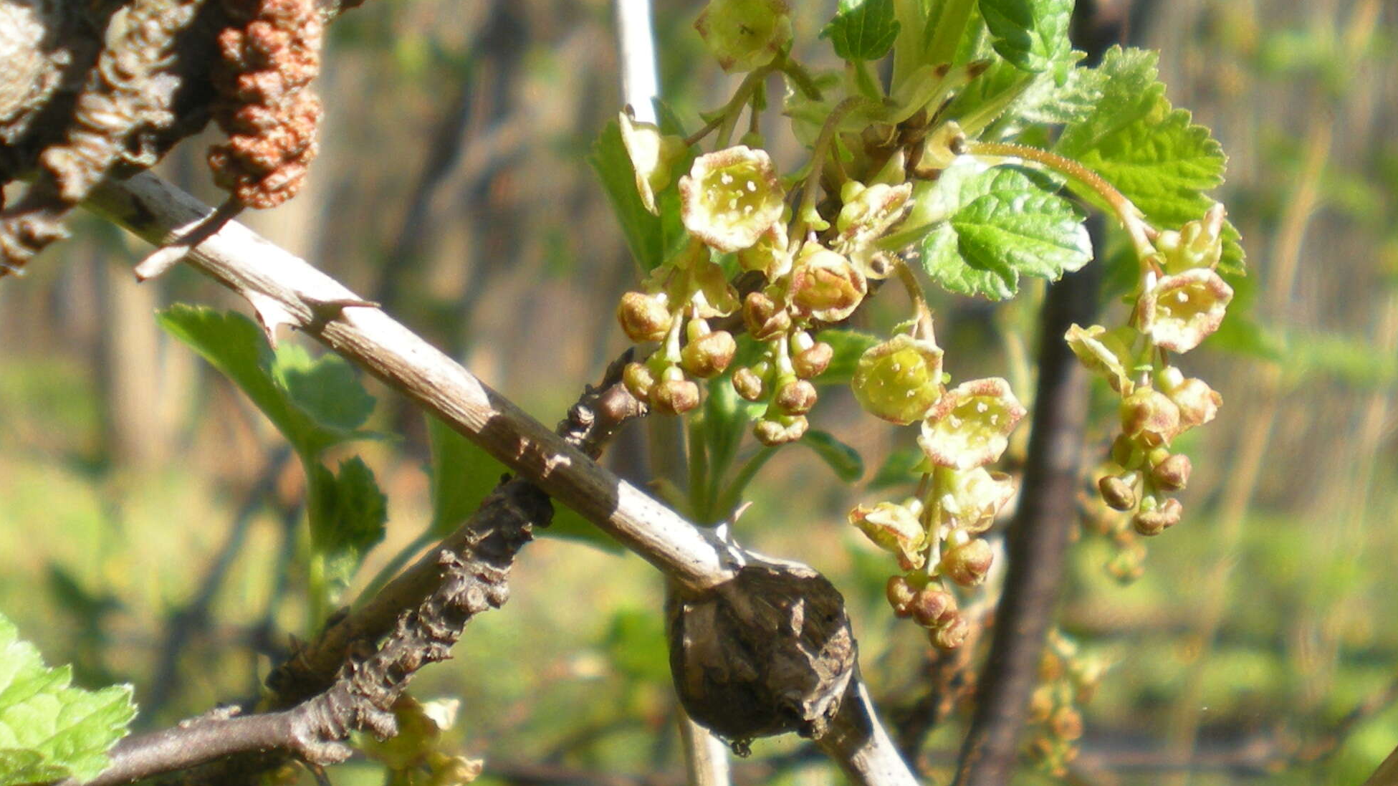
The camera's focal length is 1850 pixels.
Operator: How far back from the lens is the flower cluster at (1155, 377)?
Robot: Estimated at 14.7cm.
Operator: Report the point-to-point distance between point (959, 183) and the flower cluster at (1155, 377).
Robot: 2.2cm
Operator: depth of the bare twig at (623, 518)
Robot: The bare twig at (623, 518) sits about 14.0cm away.
